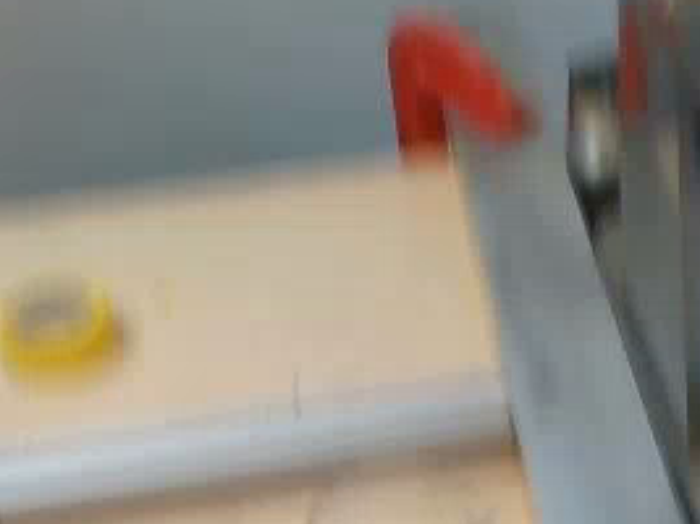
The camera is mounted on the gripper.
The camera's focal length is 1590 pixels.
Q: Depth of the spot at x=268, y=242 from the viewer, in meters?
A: Approx. 0.865 meters
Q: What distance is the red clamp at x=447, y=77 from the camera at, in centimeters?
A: Approx. 88.1 centimeters
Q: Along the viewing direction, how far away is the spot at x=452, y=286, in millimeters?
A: Approx. 800 millimeters
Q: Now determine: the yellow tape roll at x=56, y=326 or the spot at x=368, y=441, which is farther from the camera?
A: The yellow tape roll at x=56, y=326
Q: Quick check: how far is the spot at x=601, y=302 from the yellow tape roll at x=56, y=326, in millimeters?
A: Approx. 276 millimeters
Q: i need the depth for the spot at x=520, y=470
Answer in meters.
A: Approx. 0.660 meters
